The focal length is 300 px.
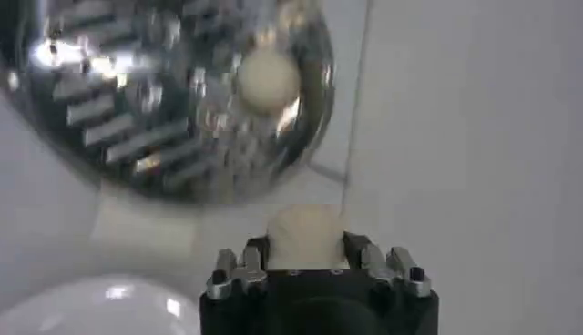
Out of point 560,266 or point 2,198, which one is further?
point 560,266

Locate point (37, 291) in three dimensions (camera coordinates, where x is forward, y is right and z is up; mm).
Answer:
(351, -306, -144)

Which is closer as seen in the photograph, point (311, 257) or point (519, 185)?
point (311, 257)

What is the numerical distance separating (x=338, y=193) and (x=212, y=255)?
0.263 m

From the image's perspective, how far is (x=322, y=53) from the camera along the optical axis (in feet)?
1.148

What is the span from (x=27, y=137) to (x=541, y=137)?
3.710 feet

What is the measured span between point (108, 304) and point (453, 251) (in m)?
0.647

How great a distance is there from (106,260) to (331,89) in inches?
14.24

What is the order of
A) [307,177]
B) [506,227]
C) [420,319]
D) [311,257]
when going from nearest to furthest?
[420,319] → [311,257] → [307,177] → [506,227]

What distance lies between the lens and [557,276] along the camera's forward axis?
792 mm

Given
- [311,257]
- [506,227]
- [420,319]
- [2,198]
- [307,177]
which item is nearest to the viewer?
[420,319]

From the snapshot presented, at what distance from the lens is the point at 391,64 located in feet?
2.060

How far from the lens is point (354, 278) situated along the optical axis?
133mm

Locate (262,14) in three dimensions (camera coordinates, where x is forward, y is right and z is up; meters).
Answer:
(0.358, -0.037, 0.191)

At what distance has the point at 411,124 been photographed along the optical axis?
0.636m

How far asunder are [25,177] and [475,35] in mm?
977

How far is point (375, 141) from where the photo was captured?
23.29 inches

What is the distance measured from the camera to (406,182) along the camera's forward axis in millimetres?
611

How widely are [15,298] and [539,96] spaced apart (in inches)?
47.35

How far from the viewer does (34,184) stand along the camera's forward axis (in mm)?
362

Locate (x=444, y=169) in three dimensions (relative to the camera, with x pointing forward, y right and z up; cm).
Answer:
(66.6, 34.1, 0.4)

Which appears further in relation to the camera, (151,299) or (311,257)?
(151,299)

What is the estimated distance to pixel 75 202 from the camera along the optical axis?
1.246ft
